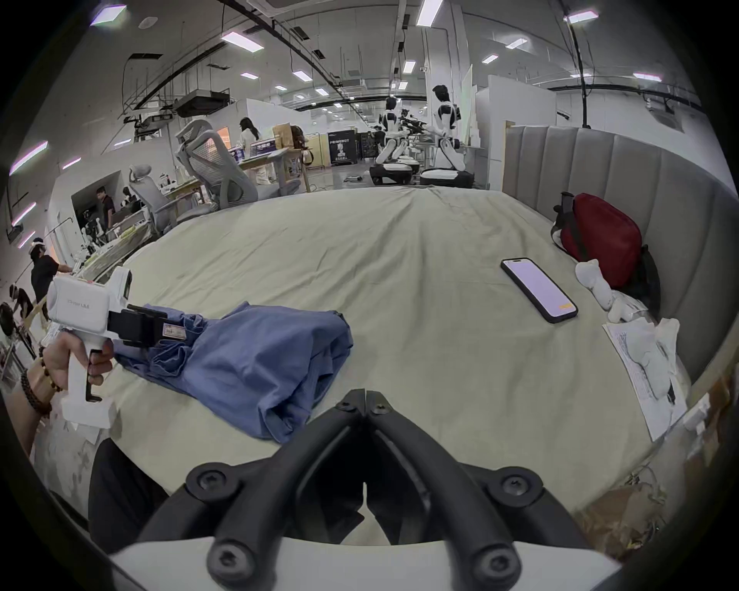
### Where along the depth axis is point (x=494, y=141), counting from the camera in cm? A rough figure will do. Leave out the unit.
204

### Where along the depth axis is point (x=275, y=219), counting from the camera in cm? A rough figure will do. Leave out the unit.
67

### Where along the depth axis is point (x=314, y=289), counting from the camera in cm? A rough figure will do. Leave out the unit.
34

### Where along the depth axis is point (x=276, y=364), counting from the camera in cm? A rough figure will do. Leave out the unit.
17

